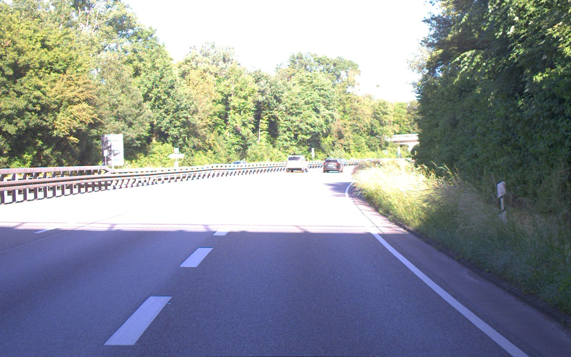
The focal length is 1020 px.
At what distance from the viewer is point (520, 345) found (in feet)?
28.1

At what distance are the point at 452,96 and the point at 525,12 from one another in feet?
92.1

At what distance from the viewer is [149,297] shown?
441 inches

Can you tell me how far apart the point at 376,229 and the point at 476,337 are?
13.3 m

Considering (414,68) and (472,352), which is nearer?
(472,352)

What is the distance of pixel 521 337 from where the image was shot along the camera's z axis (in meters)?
8.87

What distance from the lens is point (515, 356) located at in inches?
316

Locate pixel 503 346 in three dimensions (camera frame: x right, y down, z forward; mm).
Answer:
(1832, 1423, 8510)

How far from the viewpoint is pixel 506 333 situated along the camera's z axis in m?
9.19

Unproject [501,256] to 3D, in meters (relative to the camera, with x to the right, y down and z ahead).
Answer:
(2.83, 1.05, 13.24)

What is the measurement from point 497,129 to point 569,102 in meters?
8.05

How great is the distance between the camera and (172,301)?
10904 millimetres

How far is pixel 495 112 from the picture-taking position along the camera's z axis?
31.9m

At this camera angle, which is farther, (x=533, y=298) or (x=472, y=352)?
(x=533, y=298)

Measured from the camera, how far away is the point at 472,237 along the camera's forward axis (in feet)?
51.2

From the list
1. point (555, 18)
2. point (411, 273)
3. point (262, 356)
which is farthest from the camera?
point (555, 18)

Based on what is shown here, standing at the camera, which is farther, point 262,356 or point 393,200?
point 393,200

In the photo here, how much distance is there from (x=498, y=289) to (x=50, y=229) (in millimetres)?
11559

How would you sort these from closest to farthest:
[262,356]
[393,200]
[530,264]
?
[262,356]
[530,264]
[393,200]

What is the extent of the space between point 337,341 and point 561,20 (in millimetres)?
15424

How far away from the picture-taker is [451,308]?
10622mm

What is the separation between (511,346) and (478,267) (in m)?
5.78

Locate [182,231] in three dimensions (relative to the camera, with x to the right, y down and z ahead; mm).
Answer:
(-2093, 1158, 20992)
